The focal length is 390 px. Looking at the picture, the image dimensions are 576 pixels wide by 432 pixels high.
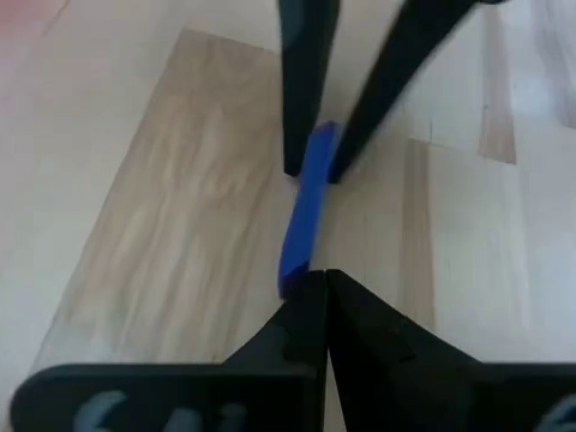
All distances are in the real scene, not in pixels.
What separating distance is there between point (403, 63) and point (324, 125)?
0.102 feet

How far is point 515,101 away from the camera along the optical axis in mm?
156

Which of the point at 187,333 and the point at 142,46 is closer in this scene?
the point at 187,333

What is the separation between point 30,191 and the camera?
109mm

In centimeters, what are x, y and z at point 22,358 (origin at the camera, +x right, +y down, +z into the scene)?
(-6.3, 3.4, 9.1)

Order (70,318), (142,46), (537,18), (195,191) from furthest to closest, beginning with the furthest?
(537,18)
(142,46)
(195,191)
(70,318)

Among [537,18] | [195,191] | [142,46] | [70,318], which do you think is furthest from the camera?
[537,18]

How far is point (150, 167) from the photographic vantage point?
118 millimetres

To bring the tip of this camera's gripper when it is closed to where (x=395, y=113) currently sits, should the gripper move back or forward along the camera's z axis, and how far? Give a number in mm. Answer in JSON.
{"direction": "forward", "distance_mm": 33}

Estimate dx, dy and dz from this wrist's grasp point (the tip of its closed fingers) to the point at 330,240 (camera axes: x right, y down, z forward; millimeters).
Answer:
(3, -13, 7)

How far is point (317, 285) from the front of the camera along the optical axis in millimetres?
93

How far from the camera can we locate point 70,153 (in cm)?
11.6

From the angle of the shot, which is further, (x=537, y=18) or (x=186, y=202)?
(x=537, y=18)

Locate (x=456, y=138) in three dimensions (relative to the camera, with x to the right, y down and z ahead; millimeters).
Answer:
(61, -28, 142)

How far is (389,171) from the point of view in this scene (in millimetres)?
131

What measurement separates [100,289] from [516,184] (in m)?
0.138

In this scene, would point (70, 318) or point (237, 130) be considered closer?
point (70, 318)

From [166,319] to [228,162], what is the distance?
2.01 inches

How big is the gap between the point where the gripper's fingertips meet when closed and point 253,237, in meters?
0.025

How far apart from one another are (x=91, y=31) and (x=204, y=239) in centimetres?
9.1

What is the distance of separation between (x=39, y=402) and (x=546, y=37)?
0.224 m

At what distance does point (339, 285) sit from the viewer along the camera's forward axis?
9.3 centimetres

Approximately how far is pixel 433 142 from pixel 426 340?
0.093 meters

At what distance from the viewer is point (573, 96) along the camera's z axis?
162 millimetres

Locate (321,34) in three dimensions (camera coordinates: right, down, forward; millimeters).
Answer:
(9, -47, 102)

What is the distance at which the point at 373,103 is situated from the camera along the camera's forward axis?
11.1 cm

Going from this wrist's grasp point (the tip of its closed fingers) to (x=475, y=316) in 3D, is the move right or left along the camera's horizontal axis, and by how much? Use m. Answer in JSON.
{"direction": "right", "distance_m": 0.045}
